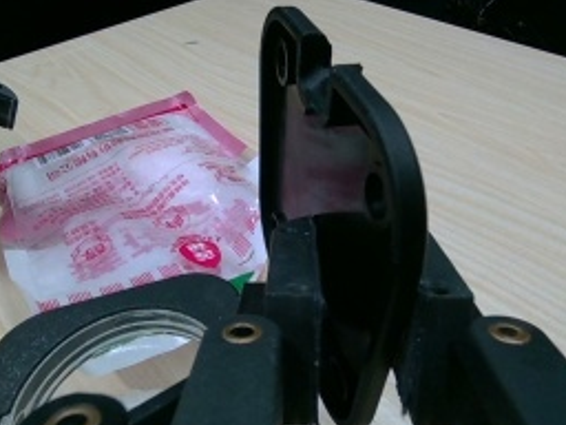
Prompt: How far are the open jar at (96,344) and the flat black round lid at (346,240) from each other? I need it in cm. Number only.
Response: 9.8

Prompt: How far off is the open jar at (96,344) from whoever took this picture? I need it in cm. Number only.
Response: 14.8

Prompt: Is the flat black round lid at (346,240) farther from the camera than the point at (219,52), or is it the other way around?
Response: point at (219,52)

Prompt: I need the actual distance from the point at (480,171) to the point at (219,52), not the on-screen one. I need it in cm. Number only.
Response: 29.2

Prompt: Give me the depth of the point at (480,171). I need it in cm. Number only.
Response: 31.8

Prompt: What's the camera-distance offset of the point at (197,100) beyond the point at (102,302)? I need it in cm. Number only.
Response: 26.7

